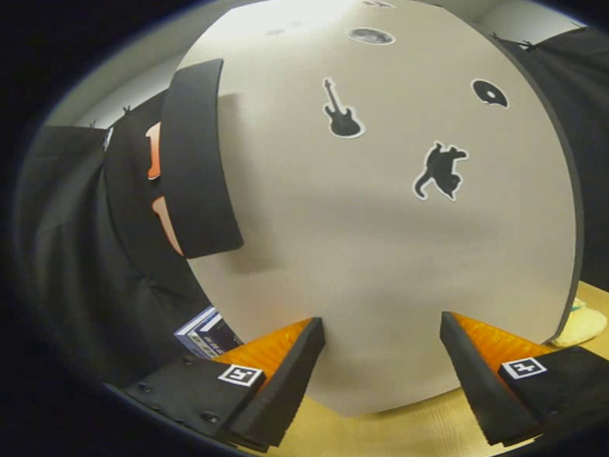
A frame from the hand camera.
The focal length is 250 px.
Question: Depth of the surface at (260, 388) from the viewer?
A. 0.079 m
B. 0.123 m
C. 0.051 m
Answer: A

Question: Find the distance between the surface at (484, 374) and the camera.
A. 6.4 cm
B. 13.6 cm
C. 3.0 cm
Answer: A

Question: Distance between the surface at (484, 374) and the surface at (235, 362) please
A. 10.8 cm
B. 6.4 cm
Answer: A

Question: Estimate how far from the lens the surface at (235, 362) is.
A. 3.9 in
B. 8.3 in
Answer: A

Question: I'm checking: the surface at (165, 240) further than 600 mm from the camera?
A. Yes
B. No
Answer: A

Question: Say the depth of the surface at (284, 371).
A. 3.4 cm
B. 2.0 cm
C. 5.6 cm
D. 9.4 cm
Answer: D

